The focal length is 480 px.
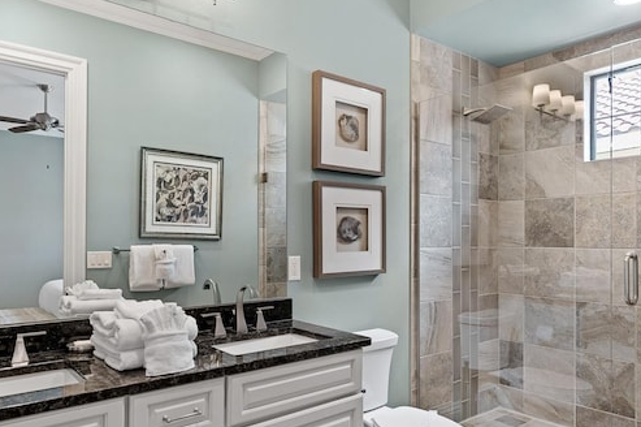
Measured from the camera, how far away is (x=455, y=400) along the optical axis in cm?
288

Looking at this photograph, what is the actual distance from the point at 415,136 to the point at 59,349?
2.07 m

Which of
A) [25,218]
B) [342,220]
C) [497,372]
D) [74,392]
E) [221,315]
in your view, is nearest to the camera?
[74,392]

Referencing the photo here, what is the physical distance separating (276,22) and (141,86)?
753mm

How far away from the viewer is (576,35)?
2921 mm

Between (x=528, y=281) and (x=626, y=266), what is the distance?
1.59 ft

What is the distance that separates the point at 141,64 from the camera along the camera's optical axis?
1.84m

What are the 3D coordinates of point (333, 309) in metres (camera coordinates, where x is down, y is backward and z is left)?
(0.48, -2.40, -0.06)

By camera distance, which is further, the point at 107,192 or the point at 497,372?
the point at 497,372

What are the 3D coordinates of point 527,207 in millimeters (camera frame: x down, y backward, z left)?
(-33, -2985, -1254)

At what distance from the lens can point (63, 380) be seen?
1.37 metres

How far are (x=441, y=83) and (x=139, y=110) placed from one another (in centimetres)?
186

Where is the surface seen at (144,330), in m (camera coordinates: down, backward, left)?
(0.33, -1.33, 0.49)

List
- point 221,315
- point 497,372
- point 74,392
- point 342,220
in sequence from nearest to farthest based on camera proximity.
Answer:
point 74,392 → point 221,315 → point 342,220 → point 497,372

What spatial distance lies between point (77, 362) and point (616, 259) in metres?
2.54

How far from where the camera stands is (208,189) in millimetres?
1991

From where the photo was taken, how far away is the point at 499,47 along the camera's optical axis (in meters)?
3.07

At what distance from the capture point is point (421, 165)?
279 centimetres

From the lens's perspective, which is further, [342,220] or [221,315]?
[342,220]

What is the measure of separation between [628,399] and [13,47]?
10.5 ft

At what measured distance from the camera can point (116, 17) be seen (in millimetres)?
1788

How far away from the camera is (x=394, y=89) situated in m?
2.73
